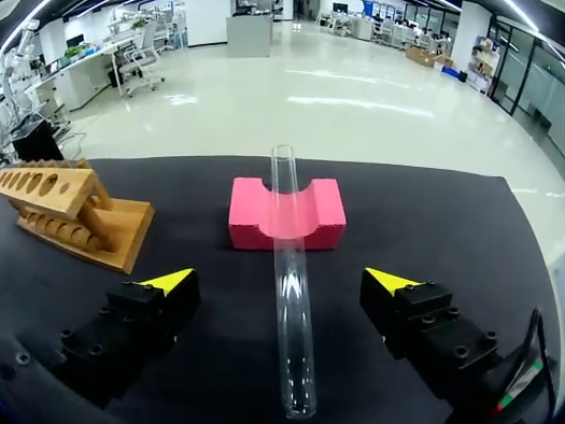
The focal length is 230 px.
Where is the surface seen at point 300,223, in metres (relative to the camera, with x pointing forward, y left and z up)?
(0.163, -0.013, -0.008)

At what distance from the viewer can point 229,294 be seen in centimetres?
15.3

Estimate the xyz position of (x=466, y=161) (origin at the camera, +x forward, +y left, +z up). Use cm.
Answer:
(162.9, -178.2, 44.0)

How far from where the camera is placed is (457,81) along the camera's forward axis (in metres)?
3.435

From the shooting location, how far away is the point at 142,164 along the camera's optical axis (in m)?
0.231

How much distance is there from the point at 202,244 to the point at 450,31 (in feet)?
22.578

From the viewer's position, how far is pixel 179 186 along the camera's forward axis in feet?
0.696

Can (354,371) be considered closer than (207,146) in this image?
Yes

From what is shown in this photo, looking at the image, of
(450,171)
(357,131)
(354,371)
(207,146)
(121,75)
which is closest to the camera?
(354,371)

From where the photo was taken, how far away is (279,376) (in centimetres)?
11.9

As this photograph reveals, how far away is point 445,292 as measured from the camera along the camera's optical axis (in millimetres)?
66

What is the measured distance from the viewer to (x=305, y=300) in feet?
0.471

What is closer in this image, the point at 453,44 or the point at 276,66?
the point at 276,66

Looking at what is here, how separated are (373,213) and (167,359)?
8.32 inches

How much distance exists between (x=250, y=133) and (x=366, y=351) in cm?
170.6

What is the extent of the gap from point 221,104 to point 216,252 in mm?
2123

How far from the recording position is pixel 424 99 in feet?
7.953

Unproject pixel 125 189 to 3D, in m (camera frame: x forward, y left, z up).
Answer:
(0.205, 0.172, 0.020)

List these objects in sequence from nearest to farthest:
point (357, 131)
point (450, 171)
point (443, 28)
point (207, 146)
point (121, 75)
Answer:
point (450, 171) < point (207, 146) < point (357, 131) < point (121, 75) < point (443, 28)

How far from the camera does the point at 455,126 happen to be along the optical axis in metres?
2.074

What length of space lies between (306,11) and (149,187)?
674.5 centimetres

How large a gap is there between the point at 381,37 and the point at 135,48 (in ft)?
18.537
